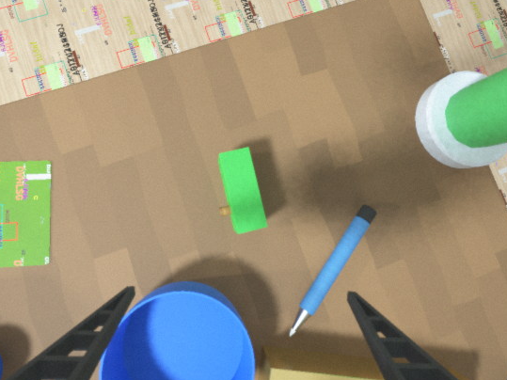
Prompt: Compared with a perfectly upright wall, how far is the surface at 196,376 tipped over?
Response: around 90 deg

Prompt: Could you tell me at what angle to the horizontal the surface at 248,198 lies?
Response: around 0 deg

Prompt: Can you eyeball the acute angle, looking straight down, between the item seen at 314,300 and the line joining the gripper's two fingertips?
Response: around 56 deg

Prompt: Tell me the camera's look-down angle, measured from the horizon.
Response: around 83 deg

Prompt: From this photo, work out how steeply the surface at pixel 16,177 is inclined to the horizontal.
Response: around 0 deg

